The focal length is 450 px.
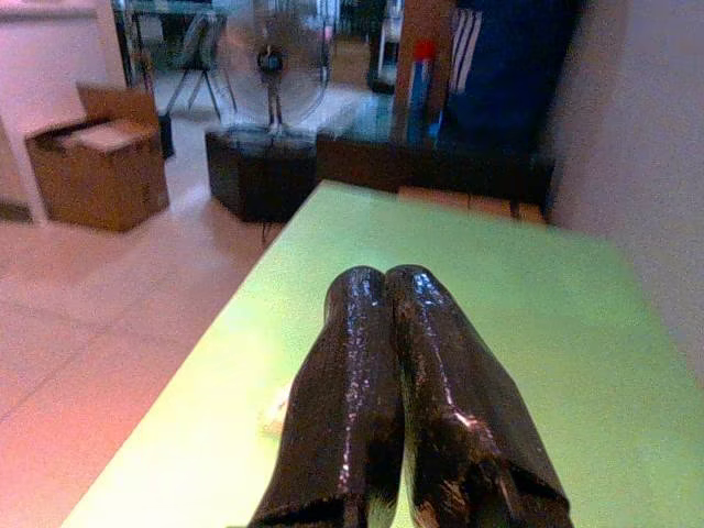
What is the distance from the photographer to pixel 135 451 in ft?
0.978

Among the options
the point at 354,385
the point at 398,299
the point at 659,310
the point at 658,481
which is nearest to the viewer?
the point at 354,385

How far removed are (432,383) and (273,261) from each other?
45.4 centimetres

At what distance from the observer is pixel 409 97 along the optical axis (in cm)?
124.3

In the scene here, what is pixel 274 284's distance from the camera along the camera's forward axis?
469 mm

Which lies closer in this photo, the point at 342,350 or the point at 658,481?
the point at 342,350

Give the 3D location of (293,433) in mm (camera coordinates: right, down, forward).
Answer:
(-8, 23, 60)

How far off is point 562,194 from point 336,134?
48.1cm

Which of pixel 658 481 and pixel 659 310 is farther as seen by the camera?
pixel 659 310

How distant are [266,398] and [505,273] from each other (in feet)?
1.055

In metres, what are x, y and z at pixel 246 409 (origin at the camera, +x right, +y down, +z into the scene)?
(-0.078, 0.112, 0.332)

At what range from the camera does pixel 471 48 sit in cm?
104.8

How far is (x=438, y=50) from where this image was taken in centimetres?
117.5

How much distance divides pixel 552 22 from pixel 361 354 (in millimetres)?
1127

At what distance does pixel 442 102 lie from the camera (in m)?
1.233

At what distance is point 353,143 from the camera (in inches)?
38.37

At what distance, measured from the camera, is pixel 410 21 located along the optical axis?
1.167m

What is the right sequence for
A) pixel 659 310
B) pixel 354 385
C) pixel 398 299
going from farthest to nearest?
1. pixel 659 310
2. pixel 398 299
3. pixel 354 385

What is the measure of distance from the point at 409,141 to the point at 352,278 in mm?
941

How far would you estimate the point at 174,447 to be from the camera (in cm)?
30.2

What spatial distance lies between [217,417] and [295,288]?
0.168 m

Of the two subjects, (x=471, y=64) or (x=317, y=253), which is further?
(x=471, y=64)

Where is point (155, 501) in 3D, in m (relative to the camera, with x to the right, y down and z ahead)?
(-0.120, 0.148, 0.272)
